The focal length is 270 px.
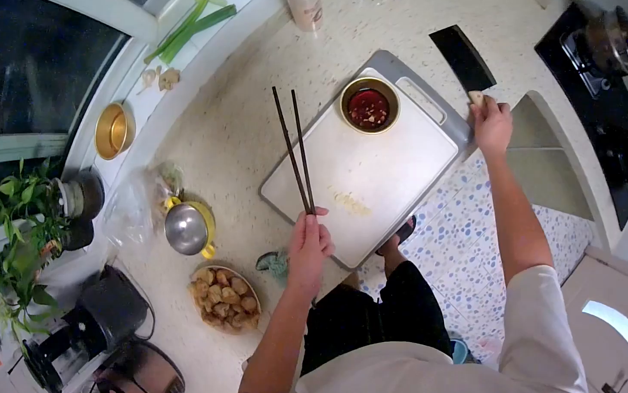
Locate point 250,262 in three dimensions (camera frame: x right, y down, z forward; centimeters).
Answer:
(-15.5, 15.6, 61.6)

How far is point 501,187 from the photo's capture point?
15.56 inches

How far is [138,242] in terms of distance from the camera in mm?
526

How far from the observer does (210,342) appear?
2.210 feet

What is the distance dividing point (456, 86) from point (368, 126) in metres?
0.238

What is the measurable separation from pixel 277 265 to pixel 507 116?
1.928 feet

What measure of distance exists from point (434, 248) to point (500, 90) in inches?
40.08

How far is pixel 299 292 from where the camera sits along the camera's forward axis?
1.358ft

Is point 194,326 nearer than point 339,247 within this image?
No

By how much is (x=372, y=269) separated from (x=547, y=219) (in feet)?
3.777

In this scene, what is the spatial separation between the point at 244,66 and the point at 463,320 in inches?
68.35

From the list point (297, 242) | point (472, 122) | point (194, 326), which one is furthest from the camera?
point (194, 326)

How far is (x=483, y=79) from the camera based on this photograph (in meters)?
0.482

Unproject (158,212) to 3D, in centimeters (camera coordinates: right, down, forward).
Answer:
(-38.2, 3.4, 57.2)

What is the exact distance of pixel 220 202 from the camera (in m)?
0.610

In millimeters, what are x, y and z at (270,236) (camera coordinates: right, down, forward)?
(-100, 92, 602)

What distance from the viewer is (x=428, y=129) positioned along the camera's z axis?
530mm

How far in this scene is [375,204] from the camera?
1.830 ft

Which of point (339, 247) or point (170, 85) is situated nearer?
point (170, 85)

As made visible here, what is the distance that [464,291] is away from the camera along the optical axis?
1.331 m

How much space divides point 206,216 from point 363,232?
1.157 ft

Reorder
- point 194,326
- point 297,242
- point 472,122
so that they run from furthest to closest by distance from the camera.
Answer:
1. point 194,326
2. point 472,122
3. point 297,242
